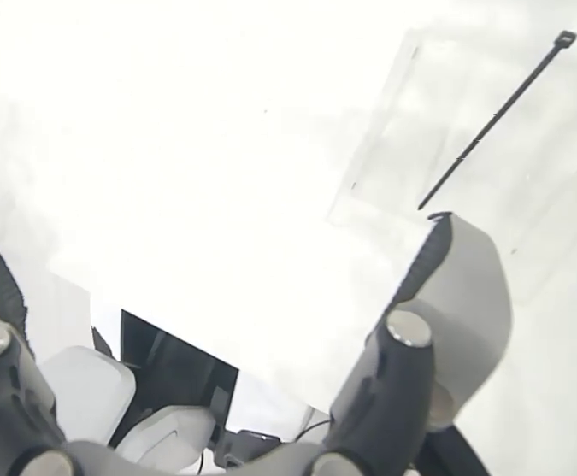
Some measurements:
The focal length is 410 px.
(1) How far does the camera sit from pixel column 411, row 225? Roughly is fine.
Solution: Around 24 cm
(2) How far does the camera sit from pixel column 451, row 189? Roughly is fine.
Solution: Around 22 cm
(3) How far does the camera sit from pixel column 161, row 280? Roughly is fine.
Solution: Around 32 cm
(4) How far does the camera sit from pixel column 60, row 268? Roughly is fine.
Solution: Around 36 cm
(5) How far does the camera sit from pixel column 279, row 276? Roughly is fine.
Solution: Around 28 cm
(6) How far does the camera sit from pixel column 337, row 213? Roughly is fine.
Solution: Around 25 cm
